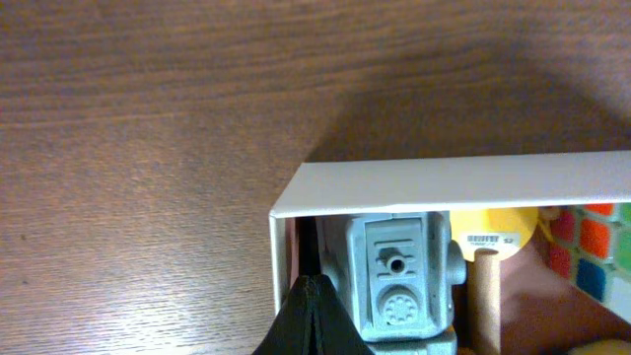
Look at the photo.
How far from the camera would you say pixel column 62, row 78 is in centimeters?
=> 17.2 centimetres
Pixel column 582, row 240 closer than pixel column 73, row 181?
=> Yep
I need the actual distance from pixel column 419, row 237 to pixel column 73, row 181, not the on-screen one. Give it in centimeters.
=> 18.9 centimetres
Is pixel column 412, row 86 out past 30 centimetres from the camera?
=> Nope
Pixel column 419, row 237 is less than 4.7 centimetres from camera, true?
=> Nope
